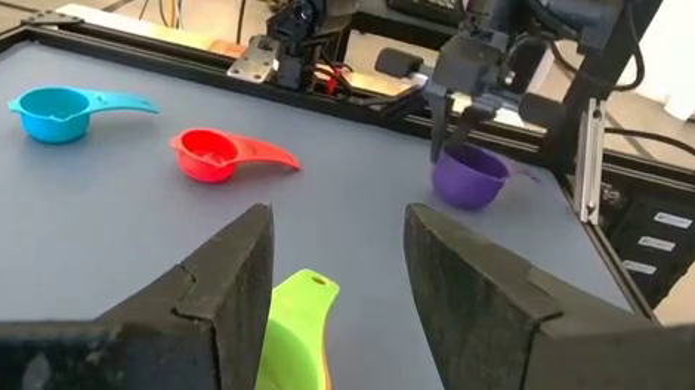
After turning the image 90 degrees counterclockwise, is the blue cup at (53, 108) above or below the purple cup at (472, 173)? below
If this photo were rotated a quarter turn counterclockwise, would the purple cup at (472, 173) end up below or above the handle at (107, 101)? above
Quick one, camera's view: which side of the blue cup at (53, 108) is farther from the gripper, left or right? left
